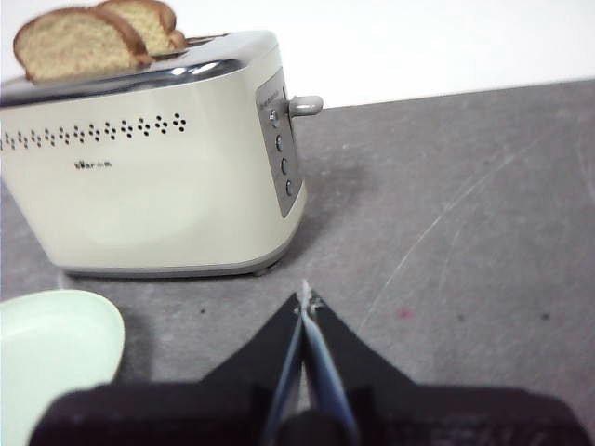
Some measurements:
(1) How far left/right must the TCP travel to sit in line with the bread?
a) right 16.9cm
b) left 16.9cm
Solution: b)
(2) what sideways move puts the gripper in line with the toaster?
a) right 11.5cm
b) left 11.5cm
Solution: b)
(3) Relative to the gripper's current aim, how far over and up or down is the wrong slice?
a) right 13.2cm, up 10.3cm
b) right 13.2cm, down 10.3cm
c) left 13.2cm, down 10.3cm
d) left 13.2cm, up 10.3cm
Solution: d)
